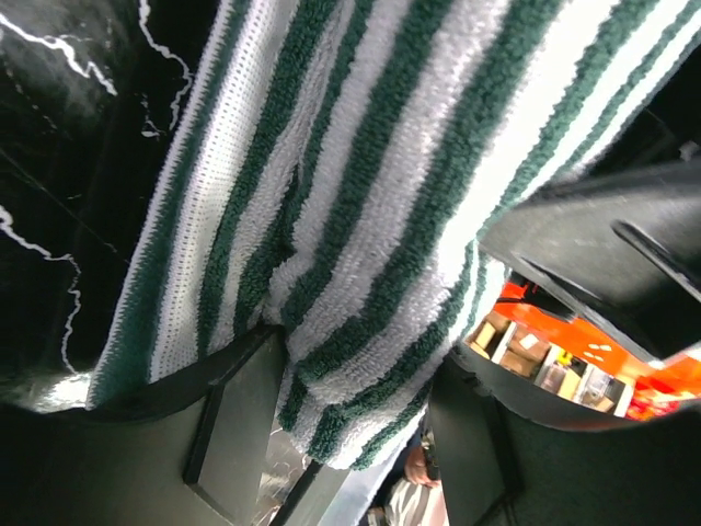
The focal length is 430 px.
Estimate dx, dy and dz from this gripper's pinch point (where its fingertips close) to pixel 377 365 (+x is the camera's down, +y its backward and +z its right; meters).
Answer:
(0.007, 0.034, 0.009)

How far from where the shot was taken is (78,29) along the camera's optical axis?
0.071 meters

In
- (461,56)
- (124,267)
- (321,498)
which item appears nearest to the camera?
(461,56)

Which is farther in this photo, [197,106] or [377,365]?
[377,365]

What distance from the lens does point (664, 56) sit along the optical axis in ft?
0.295

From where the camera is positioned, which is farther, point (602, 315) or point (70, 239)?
point (602, 315)

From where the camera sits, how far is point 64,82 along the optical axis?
7.3 cm

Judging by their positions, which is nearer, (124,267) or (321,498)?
(124,267)

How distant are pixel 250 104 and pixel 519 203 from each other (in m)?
0.067

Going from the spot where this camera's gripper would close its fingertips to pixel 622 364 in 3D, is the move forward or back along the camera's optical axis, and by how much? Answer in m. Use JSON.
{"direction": "forward", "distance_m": 0.530}

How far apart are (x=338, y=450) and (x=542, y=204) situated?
94mm

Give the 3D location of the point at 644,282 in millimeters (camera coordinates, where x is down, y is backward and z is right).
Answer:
(4, -121, 84)

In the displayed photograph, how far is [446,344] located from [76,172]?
3.49 inches

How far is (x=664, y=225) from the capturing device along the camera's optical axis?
10.4 centimetres

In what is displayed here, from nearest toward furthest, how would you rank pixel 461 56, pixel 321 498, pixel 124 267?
1. pixel 461 56
2. pixel 124 267
3. pixel 321 498

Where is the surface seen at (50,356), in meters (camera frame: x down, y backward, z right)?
(0.020, -0.096, -0.069)

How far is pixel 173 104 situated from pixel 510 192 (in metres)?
0.077

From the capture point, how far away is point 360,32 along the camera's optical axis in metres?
0.087

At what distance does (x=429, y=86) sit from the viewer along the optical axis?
84mm

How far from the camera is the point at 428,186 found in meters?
0.092

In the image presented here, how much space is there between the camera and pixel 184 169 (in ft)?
0.314

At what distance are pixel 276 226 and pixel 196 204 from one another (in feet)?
0.075

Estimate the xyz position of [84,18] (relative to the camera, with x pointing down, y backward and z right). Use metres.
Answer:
(-0.042, -0.071, -0.045)

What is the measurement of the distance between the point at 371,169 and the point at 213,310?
0.194ft

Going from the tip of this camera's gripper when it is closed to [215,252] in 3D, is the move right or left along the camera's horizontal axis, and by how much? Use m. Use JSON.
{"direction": "left", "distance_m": 0.034}

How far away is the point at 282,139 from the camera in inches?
4.12

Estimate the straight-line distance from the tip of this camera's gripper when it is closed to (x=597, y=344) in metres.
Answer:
0.665
